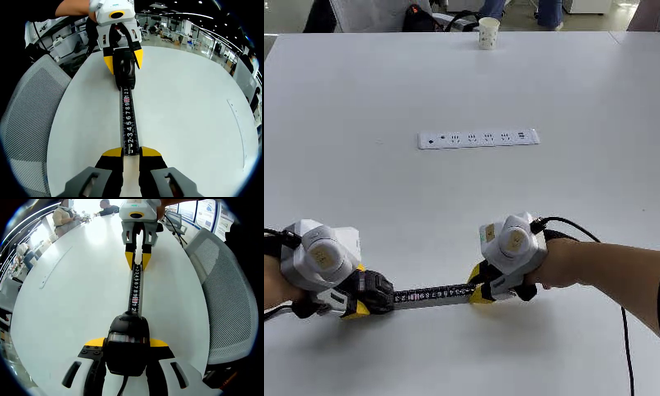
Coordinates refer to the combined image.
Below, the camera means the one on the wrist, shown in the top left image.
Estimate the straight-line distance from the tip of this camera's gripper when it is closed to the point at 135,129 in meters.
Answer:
0.023

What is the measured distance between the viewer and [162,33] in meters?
2.985

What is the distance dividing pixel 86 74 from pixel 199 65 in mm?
487

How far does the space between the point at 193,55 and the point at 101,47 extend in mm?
548

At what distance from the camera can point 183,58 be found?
32.6 centimetres

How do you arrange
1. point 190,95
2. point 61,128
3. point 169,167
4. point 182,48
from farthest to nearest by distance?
point 182,48 > point 190,95 > point 61,128 > point 169,167

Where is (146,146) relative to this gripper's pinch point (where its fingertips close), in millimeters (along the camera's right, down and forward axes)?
(20, 6, 3)

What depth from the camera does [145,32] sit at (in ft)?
11.083

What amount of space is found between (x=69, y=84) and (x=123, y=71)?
24.8 cm

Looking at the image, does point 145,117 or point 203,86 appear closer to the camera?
point 145,117

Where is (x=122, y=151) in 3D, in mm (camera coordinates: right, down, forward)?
(-11, 58, 94)

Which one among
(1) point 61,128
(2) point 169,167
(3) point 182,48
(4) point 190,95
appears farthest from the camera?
(3) point 182,48

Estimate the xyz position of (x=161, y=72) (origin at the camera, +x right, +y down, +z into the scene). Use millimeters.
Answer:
(90, -98, 240)

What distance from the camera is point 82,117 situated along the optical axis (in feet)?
0.537

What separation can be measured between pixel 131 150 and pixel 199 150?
5.12 inches

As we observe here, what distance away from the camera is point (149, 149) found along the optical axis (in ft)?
0.304

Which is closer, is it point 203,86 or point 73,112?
point 73,112

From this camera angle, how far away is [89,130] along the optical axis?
147mm

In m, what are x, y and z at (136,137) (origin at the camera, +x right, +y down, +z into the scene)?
(0.006, 0.047, 0.120)

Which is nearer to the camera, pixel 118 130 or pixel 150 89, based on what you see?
pixel 118 130

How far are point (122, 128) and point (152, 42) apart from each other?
369.4cm

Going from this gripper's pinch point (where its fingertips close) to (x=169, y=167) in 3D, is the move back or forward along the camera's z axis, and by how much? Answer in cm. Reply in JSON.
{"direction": "back", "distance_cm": 2.2}

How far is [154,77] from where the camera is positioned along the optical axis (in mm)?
224

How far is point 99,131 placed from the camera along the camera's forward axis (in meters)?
0.146

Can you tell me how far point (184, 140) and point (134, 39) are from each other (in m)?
0.228

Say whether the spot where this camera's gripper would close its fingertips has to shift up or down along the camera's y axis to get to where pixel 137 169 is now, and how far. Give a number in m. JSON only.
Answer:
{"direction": "down", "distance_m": 0.038}

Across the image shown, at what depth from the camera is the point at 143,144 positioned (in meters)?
0.131
